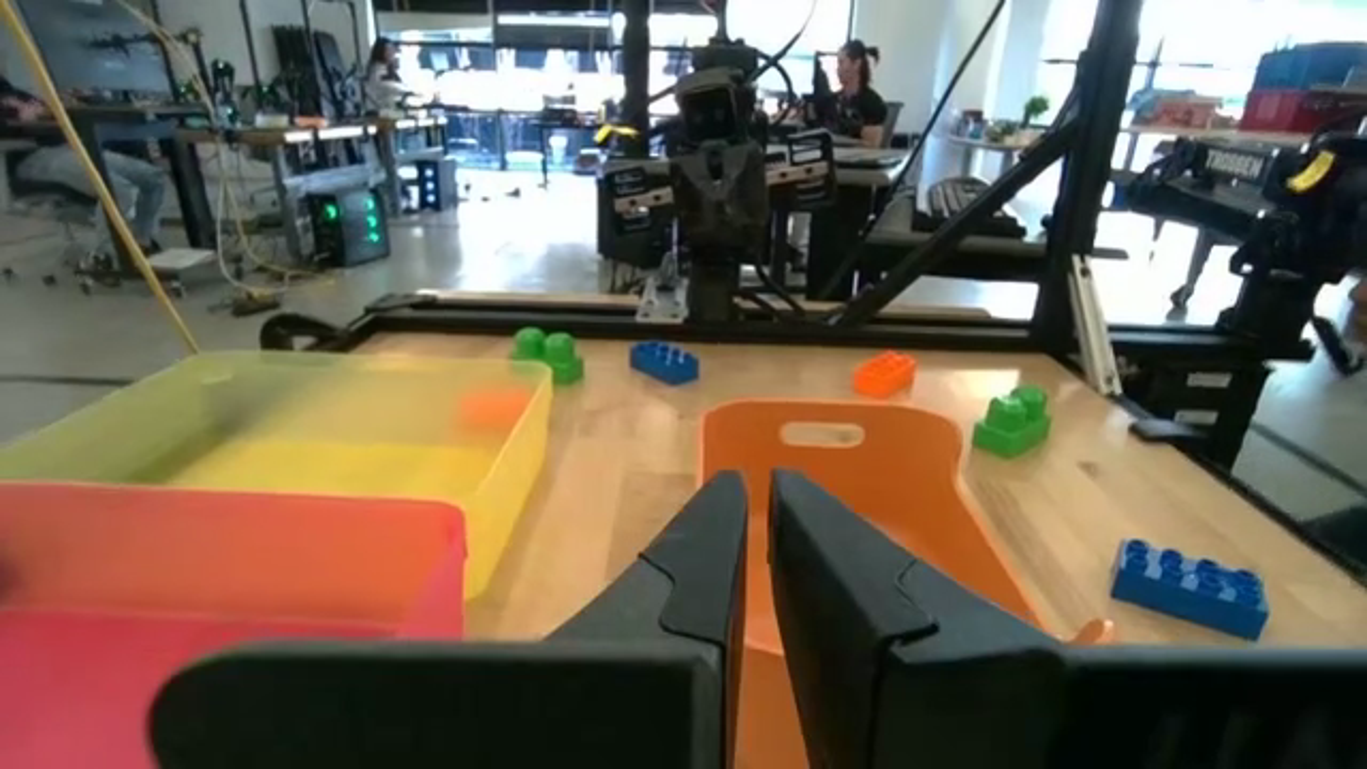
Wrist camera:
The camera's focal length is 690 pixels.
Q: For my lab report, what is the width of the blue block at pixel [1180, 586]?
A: 0.033m.
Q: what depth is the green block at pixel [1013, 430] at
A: 0.512m.
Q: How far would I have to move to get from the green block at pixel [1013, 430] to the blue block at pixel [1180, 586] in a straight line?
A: 0.180m.
